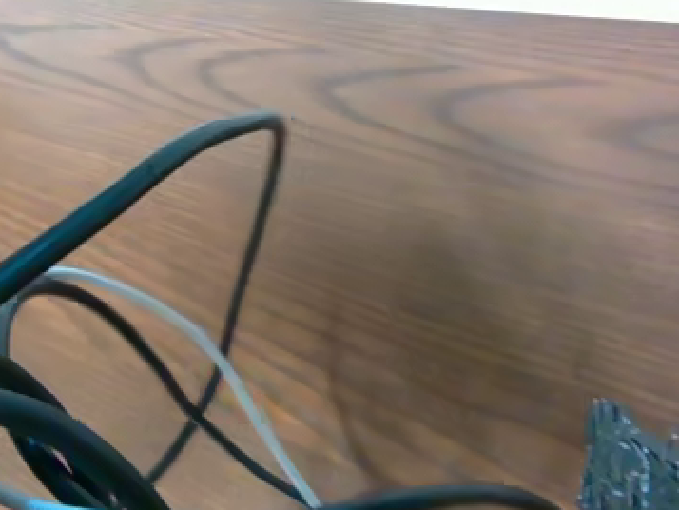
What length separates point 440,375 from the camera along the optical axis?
1.050ft

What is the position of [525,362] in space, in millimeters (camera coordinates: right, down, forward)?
(90, 53, 317)

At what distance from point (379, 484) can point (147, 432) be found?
0.13 meters

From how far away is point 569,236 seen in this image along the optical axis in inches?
13.98

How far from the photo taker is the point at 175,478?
12.13 inches

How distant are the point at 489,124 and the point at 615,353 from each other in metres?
0.17

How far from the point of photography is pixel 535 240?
357mm

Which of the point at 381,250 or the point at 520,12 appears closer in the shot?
the point at 381,250

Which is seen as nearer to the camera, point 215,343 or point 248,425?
point 248,425

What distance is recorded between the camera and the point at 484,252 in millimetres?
359

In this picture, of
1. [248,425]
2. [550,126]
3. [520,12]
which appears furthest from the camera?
[520,12]

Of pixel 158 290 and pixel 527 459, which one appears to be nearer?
pixel 527 459

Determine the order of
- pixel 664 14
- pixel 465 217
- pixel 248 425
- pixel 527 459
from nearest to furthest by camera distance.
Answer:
1. pixel 527 459
2. pixel 248 425
3. pixel 465 217
4. pixel 664 14

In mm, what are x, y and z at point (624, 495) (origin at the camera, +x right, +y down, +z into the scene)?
(37, 32, 85)

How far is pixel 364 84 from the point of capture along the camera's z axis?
1.507 ft

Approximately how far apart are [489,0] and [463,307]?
260 millimetres

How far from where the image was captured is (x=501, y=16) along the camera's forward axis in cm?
47.4

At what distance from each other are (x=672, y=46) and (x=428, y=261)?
0.718 feet

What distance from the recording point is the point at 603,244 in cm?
34.9

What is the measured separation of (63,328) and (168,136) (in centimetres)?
17.2

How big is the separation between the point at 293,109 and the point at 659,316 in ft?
0.89

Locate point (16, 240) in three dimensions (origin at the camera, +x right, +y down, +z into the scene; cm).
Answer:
(-24.0, -1.1, 43.2)

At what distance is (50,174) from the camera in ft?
1.53
